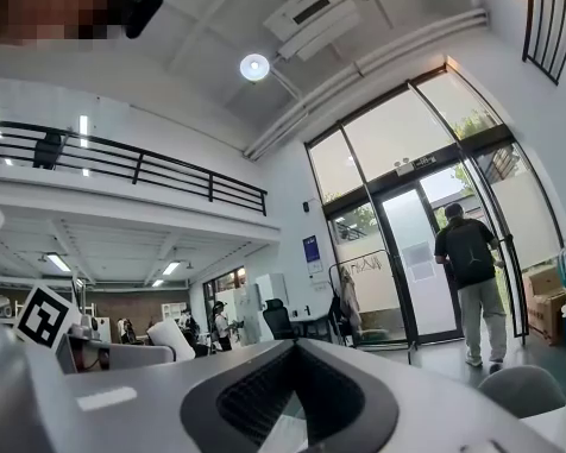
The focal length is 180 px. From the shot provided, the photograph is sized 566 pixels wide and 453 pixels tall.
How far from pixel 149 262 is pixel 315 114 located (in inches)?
199.96

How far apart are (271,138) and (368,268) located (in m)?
3.38

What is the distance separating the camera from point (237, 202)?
3536 millimetres

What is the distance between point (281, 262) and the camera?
3.53 metres

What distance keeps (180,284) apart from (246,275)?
2727mm

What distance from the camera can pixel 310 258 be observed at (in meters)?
3.05

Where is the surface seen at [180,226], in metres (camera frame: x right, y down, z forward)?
(-1.434, -0.027, 2.358)

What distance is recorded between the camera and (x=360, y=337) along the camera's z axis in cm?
239.3

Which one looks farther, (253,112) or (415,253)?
(253,112)

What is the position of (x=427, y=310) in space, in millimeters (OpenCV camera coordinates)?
(1982, 1111, 1846)

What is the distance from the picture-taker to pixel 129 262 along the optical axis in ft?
11.86

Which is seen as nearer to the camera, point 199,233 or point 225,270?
point 199,233

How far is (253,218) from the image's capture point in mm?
3299

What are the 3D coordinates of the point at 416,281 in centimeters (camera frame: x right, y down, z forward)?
(186.9, 72.3, 204.5)

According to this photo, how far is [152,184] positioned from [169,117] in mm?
1765

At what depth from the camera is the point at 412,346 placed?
161.3 cm

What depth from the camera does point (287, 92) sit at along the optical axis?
12.387 feet

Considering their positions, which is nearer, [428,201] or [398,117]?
[428,201]

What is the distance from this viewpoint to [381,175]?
103.36 inches

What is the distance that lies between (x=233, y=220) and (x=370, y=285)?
2.48 metres

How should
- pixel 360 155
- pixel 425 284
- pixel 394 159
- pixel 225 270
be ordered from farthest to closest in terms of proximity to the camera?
1. pixel 225 270
2. pixel 360 155
3. pixel 394 159
4. pixel 425 284

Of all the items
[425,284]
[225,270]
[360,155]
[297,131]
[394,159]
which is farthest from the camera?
[225,270]

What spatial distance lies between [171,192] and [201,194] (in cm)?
49.8
